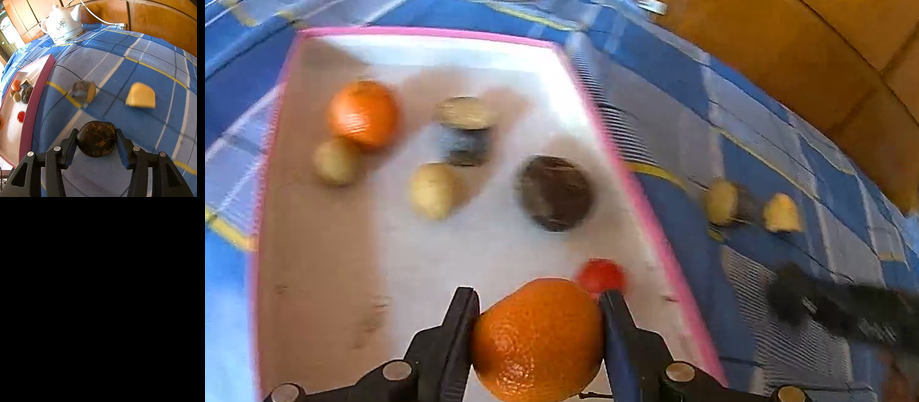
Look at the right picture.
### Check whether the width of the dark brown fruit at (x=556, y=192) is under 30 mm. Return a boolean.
False

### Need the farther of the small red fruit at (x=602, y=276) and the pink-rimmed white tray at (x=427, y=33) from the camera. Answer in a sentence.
I'd go with the pink-rimmed white tray.

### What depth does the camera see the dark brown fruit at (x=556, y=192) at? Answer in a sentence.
The dark brown fruit at (x=556, y=192) sits about 195 mm away.

